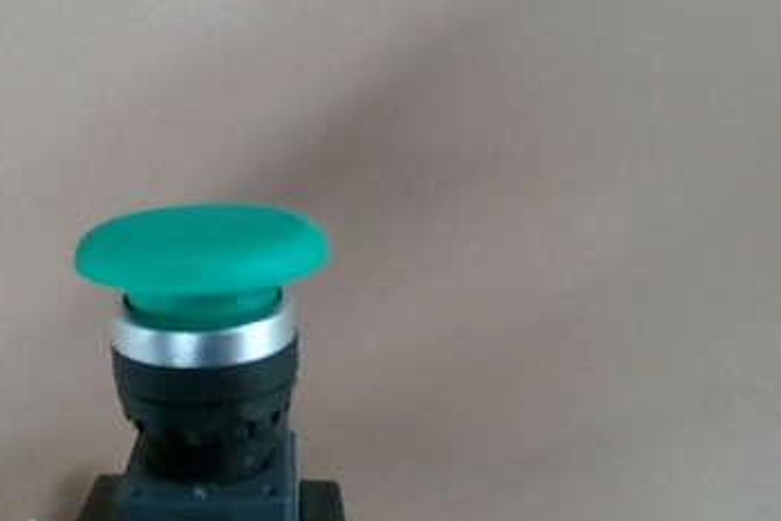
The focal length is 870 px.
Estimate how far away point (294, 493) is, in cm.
13.7
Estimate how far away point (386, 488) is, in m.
0.510
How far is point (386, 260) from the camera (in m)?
0.462
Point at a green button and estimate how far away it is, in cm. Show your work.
Location: (200, 264)
Edge pixels: (74, 266), (321, 266)
Size in pixels = 321 - 74 = 247 px
Actual size ≈ 3.8 cm
Depth = focal length × actual size / size in pixels = 870 × 3.8 / 247 = 13.4 cm
